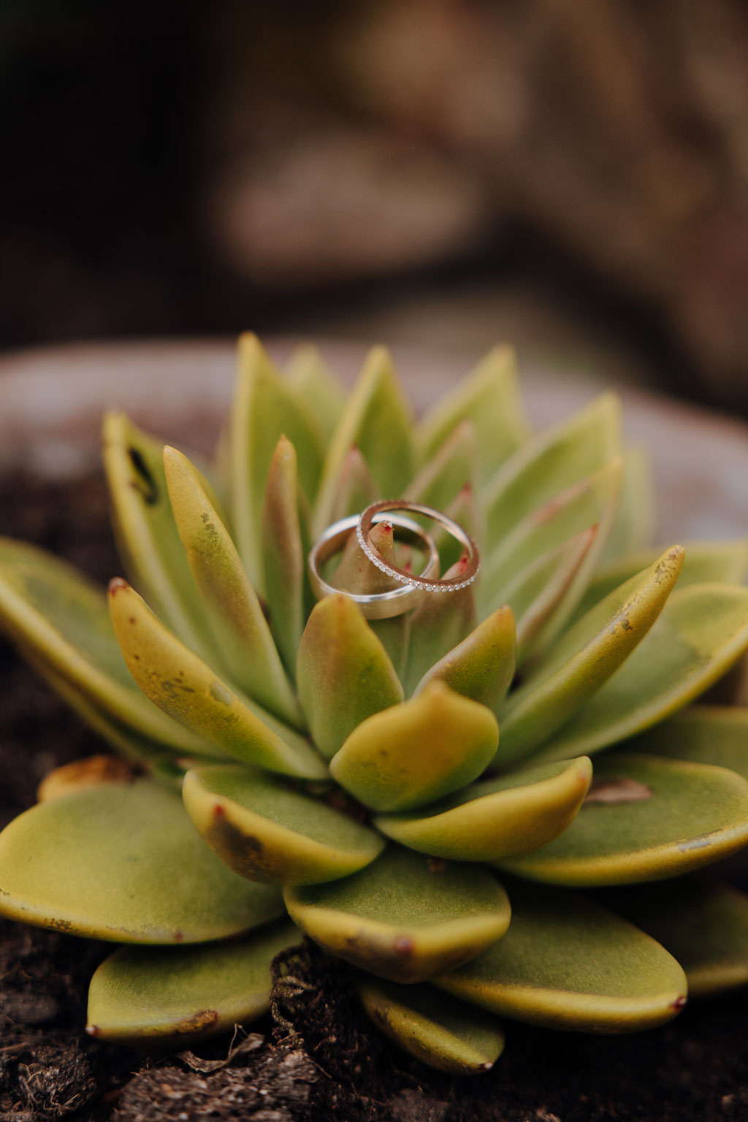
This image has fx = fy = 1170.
1. Need depth of the plump fleshy leaf at 226,592 from the camera. Give it in inches.
The depth at the plump fleshy leaf at 226,592 is 7.1 inches.
2. Let me know the depth of the ring band at 371,599. Give it in inches.
The ring band at 371,599 has a depth from the camera of 7.1 inches.
3. For this image, determine the depth of the pair of wedding ring. Give it in inches.
The distance between the lens and the pair of wedding ring is 7.0 inches.
4. Give me the depth of pixel 600,925. Give it in inches.
Pixel 600,925 is at a depth of 7.2 inches.
5. In terms of distance to the camera, which is greater: pixel 386,402 or pixel 4,890?
Comparing pixel 4,890 and pixel 386,402, the more distant object is pixel 386,402.
6. What is the distance between pixel 366,933 and the pair of wedding ring at 400,575, measured point to point (inches)?
The straight-line distance between pixel 366,933 and the pair of wedding ring at 400,575 is 2.1 inches.
7. In this picture, how far from the camera is pixel 366,933 (inches)?
The z-distance from the camera to pixel 366,933 is 6.0 inches.
8. Quick check: how far is the plump fleshy leaf at 226,592 from the ring band at 371,599 (inches)?
A string stretched from the plump fleshy leaf at 226,592 to the ring band at 371,599 would measure 0.9 inches.
